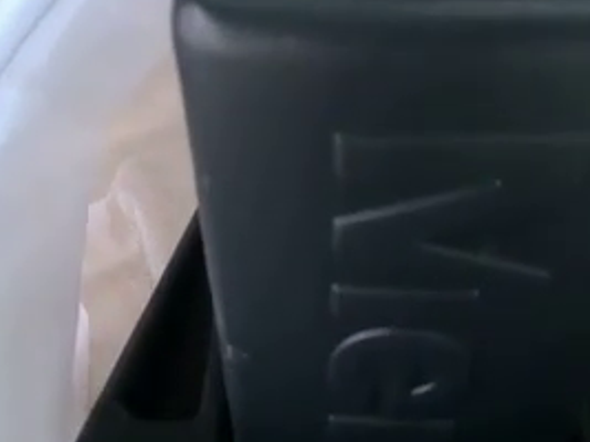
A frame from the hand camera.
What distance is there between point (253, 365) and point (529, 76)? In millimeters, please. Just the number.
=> 35
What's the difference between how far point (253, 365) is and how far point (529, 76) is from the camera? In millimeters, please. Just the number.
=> 21
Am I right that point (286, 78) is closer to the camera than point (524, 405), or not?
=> Yes
